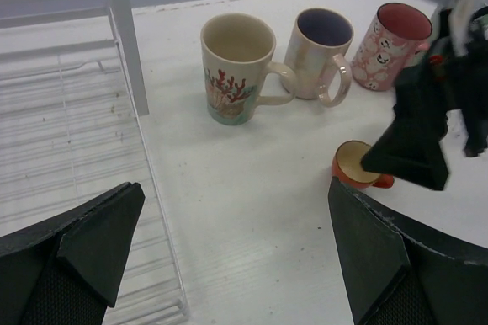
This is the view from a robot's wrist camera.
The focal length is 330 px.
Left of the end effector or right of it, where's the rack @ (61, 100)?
left
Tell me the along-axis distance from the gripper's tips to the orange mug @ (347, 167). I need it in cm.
18.2 cm
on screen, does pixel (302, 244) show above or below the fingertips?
below
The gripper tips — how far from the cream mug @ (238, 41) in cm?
33.6 cm
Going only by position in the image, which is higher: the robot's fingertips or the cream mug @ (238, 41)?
the cream mug @ (238, 41)
